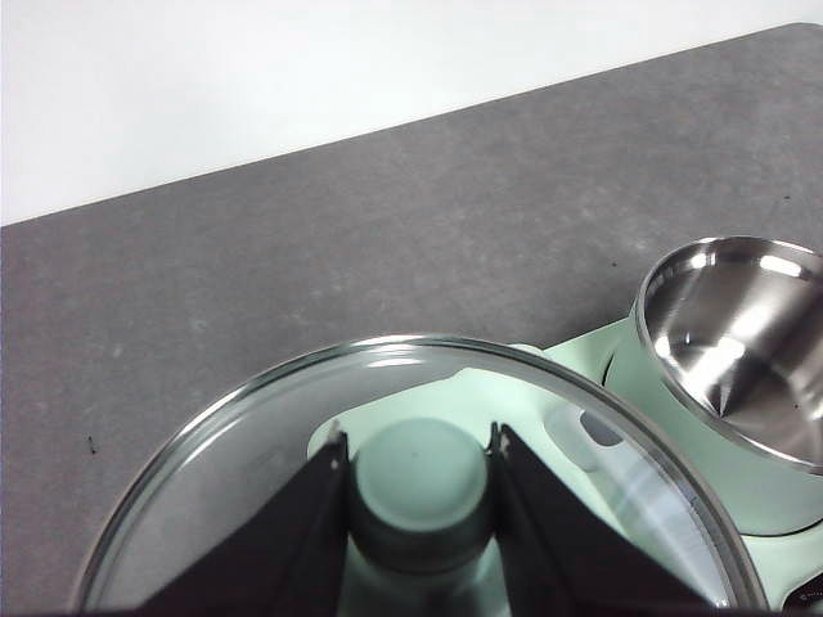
Tell me the x, y and z of the mint-green knob as seen from the camera, in centimetres, with x right, y down, z forward.

[0.0, 3.6, 10.6]

Find the lid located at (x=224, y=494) in the camera frame (x right, y down, z forward) and report its coordinates in centimetres.

[-5.5, 5.2, 16.3]

